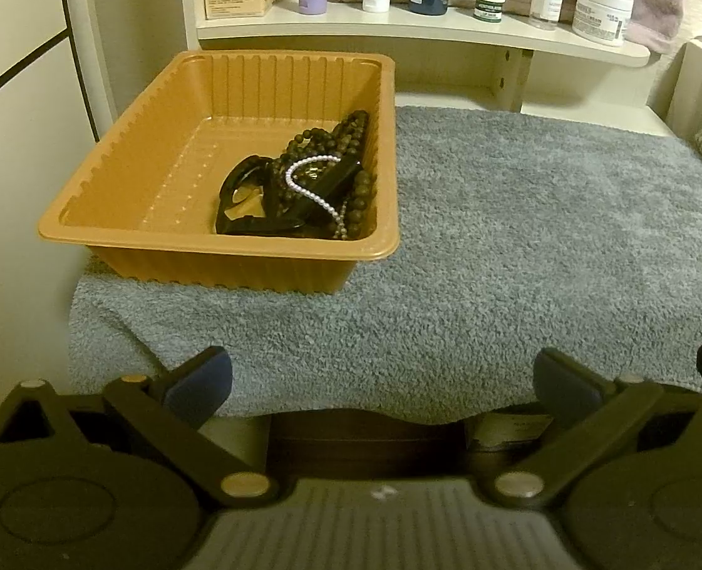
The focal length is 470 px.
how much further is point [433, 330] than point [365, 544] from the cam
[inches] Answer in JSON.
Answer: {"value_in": 9.0}
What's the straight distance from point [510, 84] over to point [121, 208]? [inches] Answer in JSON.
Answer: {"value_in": 15.9}
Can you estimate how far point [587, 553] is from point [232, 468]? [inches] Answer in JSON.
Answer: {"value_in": 2.0}
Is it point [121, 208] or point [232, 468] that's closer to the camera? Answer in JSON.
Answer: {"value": "point [232, 468]"}
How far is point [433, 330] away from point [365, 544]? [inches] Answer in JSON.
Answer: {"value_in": 9.2}
